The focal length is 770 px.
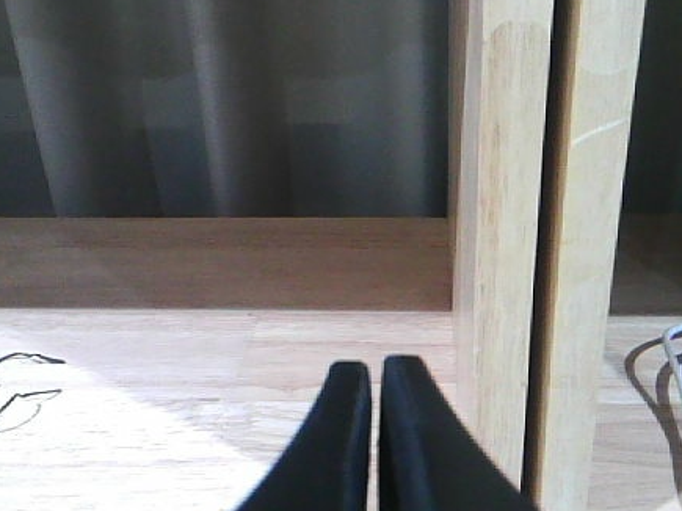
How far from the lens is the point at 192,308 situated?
47.2 centimetres

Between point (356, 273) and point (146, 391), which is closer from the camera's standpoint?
point (146, 391)

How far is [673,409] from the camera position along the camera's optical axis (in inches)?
14.42

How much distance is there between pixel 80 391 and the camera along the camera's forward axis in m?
0.405

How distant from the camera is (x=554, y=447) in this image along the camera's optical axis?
0.270 meters

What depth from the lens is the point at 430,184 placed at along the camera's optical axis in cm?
61.8

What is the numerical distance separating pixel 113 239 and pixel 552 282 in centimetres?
39.2

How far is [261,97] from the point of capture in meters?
0.613

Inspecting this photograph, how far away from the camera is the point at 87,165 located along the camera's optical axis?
64.3 cm

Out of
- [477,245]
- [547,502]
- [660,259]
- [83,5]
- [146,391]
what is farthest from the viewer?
[83,5]

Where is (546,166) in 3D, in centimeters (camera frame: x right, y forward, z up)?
(6.1, 22.8, 2.6)

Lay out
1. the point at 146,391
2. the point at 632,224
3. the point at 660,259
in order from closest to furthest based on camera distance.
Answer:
the point at 146,391
the point at 660,259
the point at 632,224

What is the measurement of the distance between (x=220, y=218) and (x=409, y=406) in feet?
1.636

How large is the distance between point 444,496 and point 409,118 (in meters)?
0.545

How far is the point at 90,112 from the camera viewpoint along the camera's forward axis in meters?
0.626

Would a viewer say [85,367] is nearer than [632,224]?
Yes

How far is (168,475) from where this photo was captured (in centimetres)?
35.0

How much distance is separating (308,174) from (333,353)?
0.834 ft

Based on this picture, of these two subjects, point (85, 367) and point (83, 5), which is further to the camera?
point (83, 5)

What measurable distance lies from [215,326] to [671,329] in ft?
0.821

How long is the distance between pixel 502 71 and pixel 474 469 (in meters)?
0.143

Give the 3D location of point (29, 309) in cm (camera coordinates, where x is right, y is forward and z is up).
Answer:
(-18.6, 47.9, -3.2)

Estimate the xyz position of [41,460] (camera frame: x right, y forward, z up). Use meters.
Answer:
(-0.134, 0.362, -0.091)
